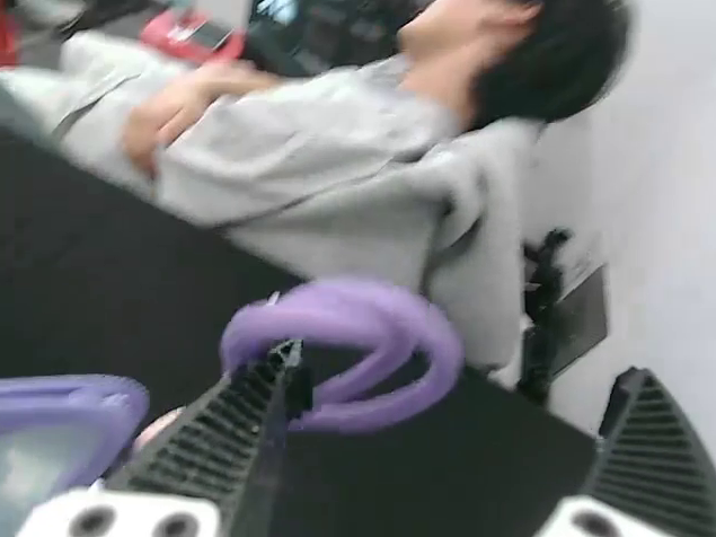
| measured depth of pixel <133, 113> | 62.2 centimeters |
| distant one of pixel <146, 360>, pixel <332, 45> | pixel <332, 45> |
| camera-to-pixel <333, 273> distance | 56.2 centimeters |
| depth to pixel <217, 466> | 8.6 centimeters |
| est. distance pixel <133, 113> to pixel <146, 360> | 35.0 centimeters |
